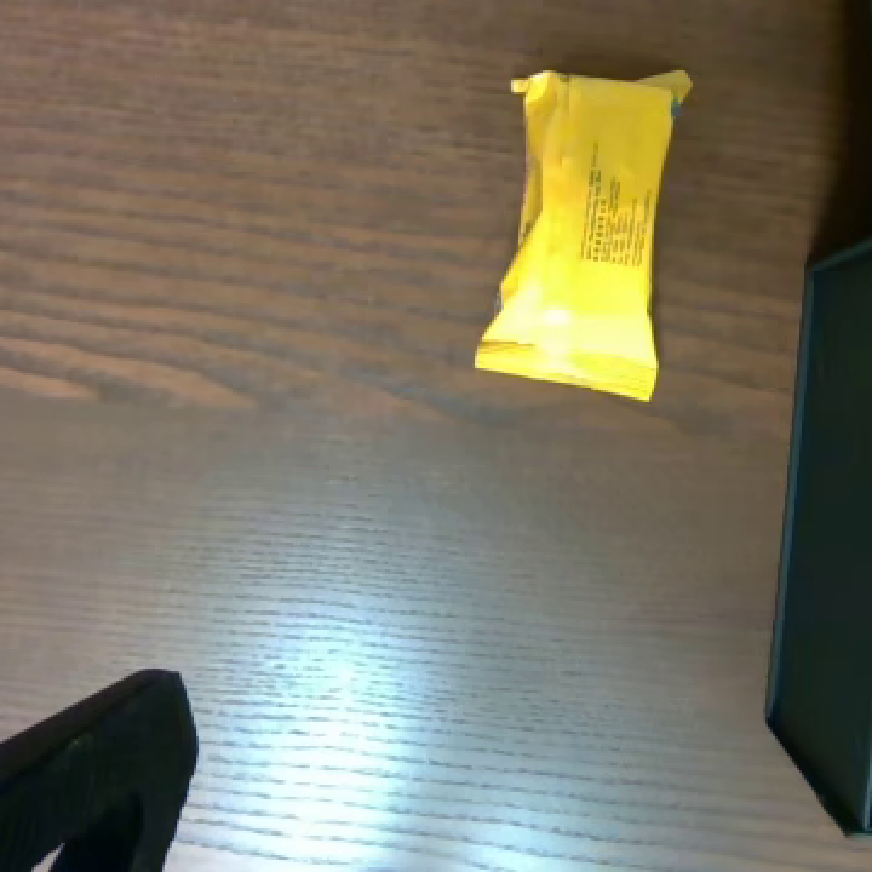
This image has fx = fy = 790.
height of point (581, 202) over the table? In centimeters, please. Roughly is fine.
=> It's 3 cm up.
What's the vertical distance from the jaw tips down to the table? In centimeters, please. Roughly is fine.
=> I'd estimate 21 cm.
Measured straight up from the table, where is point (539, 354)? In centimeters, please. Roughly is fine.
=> It's 2 cm up.
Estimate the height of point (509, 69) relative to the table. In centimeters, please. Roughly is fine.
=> It's 0 cm up.
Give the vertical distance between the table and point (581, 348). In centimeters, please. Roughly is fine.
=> It's 2 cm up.
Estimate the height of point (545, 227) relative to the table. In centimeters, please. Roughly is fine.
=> Its height is 3 cm.
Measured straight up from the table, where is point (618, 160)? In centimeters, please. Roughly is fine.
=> Its height is 3 cm.
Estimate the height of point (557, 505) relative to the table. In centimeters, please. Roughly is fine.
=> It's 0 cm up.
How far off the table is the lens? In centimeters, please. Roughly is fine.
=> The camera is at 30 cm.
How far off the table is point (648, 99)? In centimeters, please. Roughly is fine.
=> It's 3 cm up.
